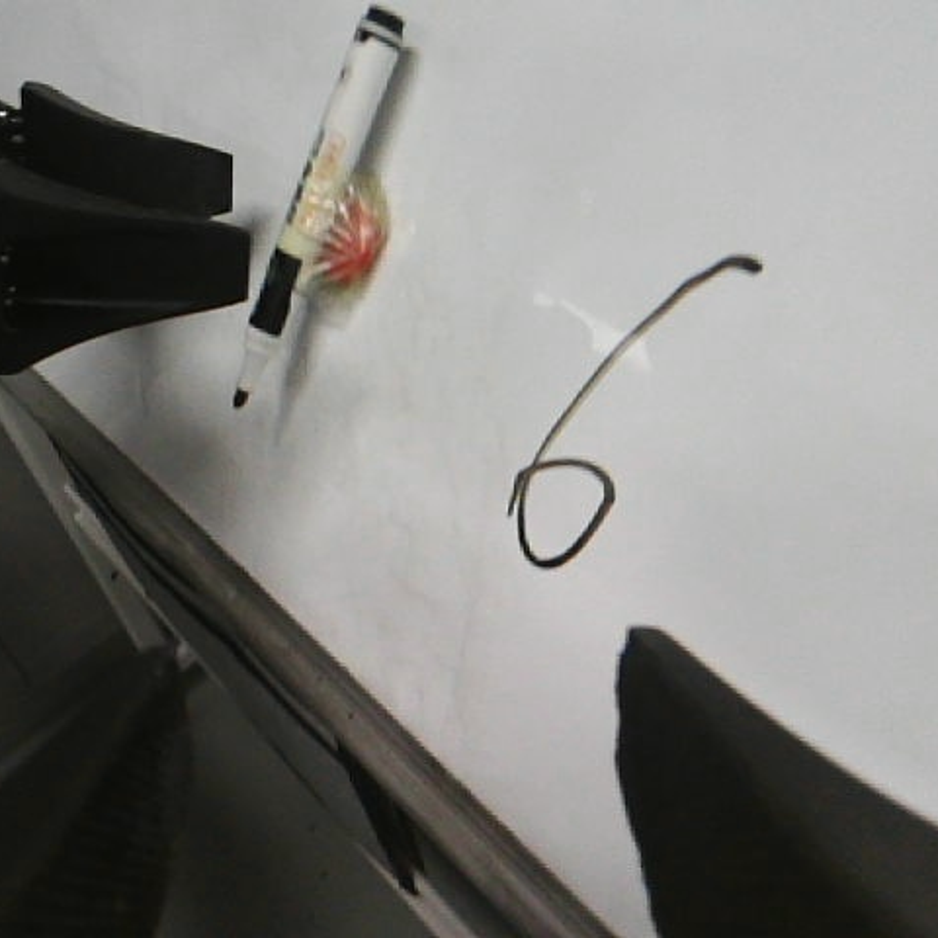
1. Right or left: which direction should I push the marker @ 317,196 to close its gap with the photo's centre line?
Right.
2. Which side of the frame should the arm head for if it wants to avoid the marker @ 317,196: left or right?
Right.
